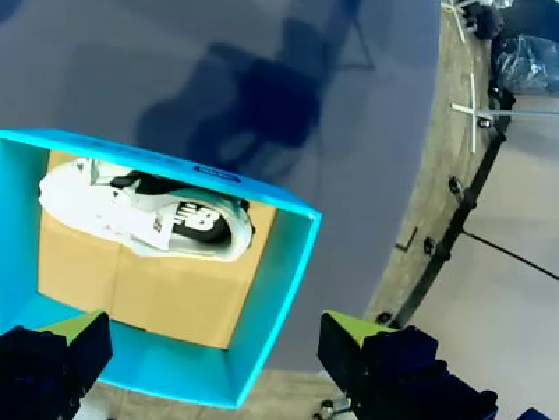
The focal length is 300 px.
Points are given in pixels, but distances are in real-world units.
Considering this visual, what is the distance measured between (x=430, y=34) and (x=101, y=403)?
2258 mm

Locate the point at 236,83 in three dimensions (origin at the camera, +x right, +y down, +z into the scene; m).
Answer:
(-0.055, -0.179, 0.386)

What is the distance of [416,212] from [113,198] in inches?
58.80

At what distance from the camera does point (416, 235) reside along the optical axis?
1.504 meters

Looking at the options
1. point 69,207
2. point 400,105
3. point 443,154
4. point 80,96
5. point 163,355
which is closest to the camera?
point 69,207

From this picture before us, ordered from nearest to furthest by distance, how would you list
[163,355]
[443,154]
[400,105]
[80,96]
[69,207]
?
[69,207], [80,96], [163,355], [400,105], [443,154]

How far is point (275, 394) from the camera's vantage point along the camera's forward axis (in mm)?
1548

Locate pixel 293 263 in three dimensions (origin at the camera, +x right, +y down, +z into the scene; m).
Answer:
(0.017, 0.060, 0.332)

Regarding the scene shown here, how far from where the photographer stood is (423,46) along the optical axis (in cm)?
44.6

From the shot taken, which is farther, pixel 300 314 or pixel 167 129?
pixel 300 314

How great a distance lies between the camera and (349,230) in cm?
48.1

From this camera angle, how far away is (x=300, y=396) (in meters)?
1.608

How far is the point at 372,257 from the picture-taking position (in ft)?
1.664

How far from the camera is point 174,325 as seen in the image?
0.441 m

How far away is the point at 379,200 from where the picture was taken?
48.4 cm

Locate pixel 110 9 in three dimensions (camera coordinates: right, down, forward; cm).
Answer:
(-23.3, -30.4, 31.0)

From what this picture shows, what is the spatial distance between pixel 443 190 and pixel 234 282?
146.6 cm

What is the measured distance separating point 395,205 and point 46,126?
1.920 feet

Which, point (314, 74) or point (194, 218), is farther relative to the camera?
point (314, 74)

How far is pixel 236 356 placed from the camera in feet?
1.366

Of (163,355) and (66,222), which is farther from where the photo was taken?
(163,355)

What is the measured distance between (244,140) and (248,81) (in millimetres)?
85

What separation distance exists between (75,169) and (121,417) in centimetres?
192.4
